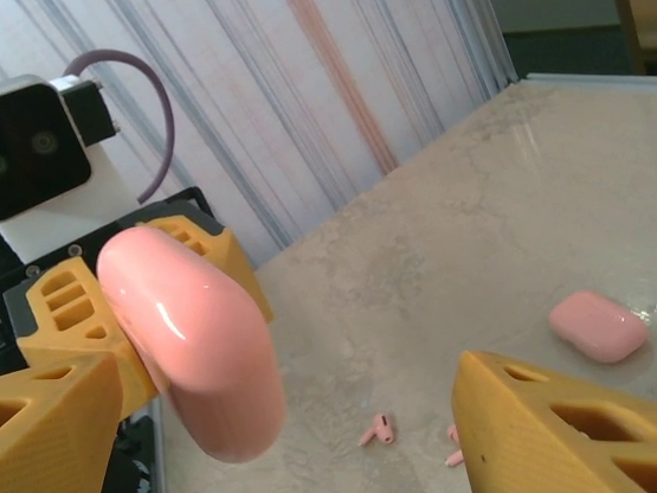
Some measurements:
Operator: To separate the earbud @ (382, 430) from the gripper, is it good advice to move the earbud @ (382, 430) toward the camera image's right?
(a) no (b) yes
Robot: b
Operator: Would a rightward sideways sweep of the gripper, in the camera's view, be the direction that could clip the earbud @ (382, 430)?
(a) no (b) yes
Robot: b
